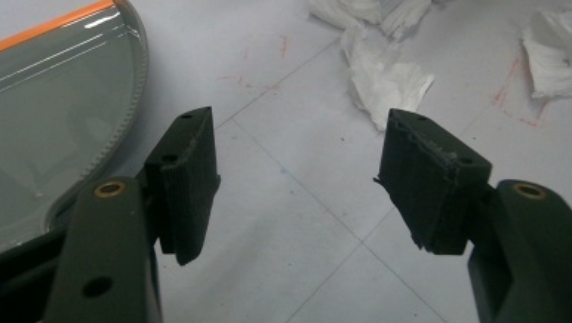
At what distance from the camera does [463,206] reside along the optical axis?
3.15 inches

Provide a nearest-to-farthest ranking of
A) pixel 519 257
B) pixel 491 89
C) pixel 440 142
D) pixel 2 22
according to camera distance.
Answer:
pixel 519 257, pixel 440 142, pixel 491 89, pixel 2 22

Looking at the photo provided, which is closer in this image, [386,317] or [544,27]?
[386,317]

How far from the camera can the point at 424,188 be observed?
3.47 inches

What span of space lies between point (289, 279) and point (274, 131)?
76mm

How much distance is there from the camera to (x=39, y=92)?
18.2cm

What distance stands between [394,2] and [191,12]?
0.136 m

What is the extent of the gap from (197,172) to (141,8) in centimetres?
18.4

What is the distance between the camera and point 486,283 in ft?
0.229

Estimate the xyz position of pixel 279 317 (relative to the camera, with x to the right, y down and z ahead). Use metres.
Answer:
(-0.003, 0.064, 0.132)

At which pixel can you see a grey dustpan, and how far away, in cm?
(31, 126), 17.2 cm

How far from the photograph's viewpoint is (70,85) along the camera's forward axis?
0.184 meters

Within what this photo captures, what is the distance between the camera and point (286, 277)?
5.47 inches

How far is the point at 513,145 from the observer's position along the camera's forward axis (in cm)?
16.8

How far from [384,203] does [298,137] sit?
0.055 meters

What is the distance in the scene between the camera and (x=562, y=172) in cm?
16.1

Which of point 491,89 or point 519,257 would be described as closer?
point 519,257

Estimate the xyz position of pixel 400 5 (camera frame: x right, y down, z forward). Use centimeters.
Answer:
(7.5, -10.3, 21.2)
